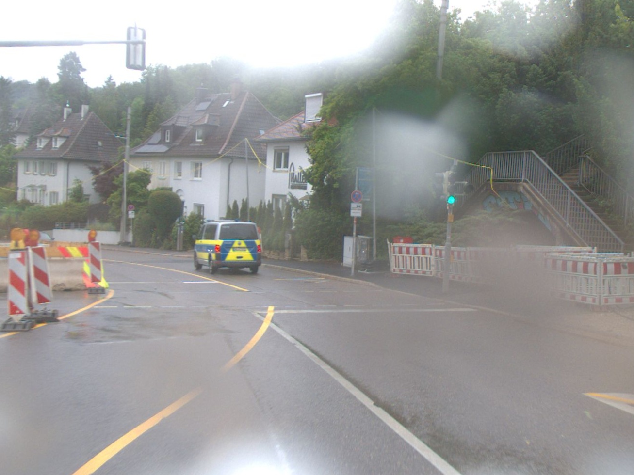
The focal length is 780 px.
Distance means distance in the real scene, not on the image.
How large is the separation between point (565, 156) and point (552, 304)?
1227cm

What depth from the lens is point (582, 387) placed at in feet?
28.0

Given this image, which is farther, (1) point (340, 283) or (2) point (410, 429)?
(1) point (340, 283)

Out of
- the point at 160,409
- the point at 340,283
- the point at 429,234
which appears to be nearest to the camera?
the point at 160,409

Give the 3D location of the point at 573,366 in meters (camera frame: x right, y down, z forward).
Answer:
(3.28, 1.58, 9.91)

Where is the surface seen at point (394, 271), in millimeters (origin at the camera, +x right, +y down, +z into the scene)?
(2654, 1121, 26884)

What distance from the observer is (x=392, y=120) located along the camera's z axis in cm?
2869

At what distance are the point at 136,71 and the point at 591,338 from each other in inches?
446

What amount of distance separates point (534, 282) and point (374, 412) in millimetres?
14718

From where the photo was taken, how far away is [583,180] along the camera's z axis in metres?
26.1

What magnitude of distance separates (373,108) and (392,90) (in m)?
1.75

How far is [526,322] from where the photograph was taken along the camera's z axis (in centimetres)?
1512

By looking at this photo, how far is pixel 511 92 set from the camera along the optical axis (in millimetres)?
28578

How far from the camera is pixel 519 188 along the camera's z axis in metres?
25.6

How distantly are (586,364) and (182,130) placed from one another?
53867 millimetres

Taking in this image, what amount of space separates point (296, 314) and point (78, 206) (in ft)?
203

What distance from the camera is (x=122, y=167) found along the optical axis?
6867cm

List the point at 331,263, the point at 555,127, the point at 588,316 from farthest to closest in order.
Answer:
1. the point at 331,263
2. the point at 555,127
3. the point at 588,316

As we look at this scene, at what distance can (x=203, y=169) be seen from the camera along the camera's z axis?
5529 cm

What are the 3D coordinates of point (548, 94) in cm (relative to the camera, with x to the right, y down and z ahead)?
(863, -508, 2907)

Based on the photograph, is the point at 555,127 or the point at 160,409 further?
the point at 555,127

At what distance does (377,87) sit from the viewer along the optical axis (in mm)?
29277

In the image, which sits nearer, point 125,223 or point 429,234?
point 429,234
